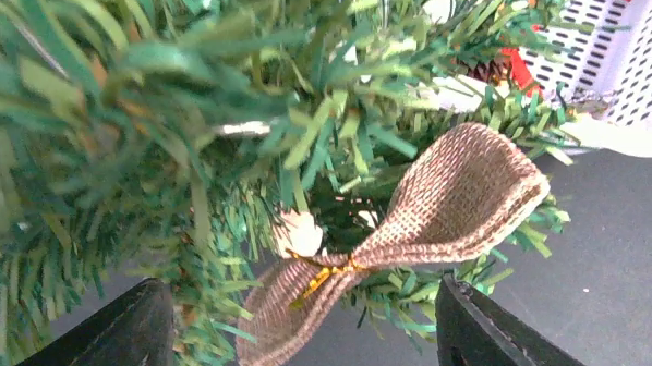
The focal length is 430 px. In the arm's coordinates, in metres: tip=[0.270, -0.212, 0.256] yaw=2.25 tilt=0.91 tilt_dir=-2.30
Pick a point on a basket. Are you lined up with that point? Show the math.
Basket: at (604, 61)
Spot straight below the gripper: (328, 315)
Gap right in the image ≈ 0.205 m
Gap up in the image ≈ 0.215 m
Image right, in the arm's axes = (cos(yaw), sin(yaw)) = (cos(2.25), sin(2.25)) = (-0.628, 0.778)
Image up, in the arm's axes = (-sin(yaw), cos(yaw)) = (-0.778, -0.628)
Move = gap right × image right + gap up × image up = 0.205 × (-0.628, 0.778) + 0.215 × (-0.778, -0.628) = (-0.296, 0.024) m
Target = tip + move = (0.270, -0.212) + (-0.296, 0.024) = (-0.026, -0.188) m
Distance to move = √((-0.296)² + 0.024²) = 0.297 m
Lined up (within 0.02 m)? 0.297 ≥ 0.02, so no
